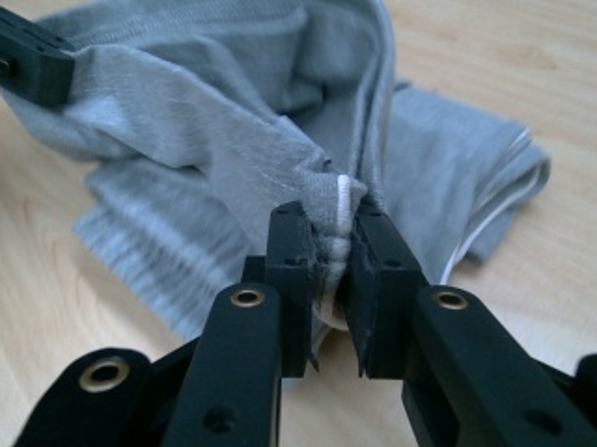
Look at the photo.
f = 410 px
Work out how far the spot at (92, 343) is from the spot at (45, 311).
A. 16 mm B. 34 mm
B.

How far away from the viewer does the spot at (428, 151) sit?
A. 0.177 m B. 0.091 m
A.

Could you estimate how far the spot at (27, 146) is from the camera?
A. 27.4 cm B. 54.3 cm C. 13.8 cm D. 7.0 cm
A.

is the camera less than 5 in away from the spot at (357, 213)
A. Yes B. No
A.

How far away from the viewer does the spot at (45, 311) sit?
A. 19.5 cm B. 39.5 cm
A.

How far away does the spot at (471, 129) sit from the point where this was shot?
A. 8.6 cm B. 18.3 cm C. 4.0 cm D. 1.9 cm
B.

